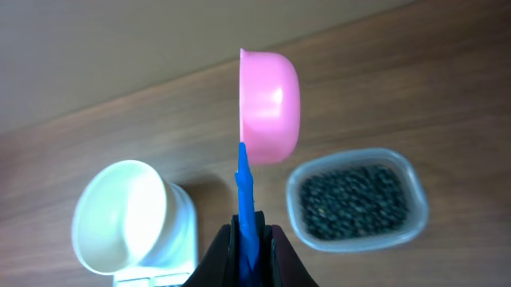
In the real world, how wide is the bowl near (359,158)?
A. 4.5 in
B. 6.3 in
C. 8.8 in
B
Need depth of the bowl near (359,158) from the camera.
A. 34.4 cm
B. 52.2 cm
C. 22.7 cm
A
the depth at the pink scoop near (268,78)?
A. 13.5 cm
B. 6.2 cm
A
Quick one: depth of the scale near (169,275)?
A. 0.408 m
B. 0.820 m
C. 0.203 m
A
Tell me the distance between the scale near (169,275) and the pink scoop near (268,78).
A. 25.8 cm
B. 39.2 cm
B
